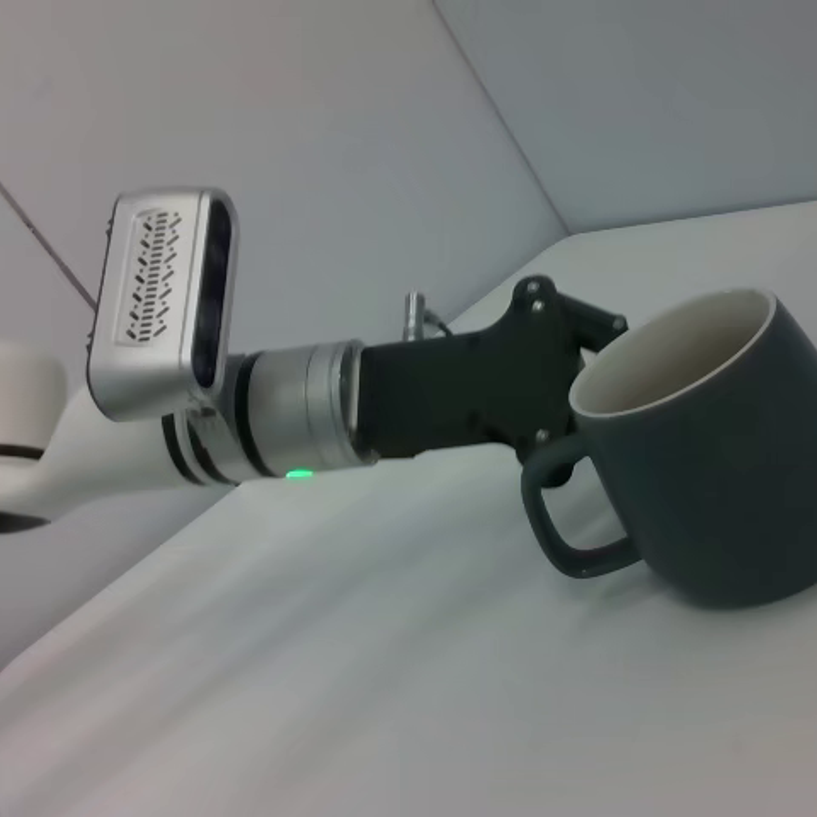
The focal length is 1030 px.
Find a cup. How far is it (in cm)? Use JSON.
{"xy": [742, 460], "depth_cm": 34.0}
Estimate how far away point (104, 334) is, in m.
0.383
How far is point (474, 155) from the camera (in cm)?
89.7
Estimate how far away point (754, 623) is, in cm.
35.8
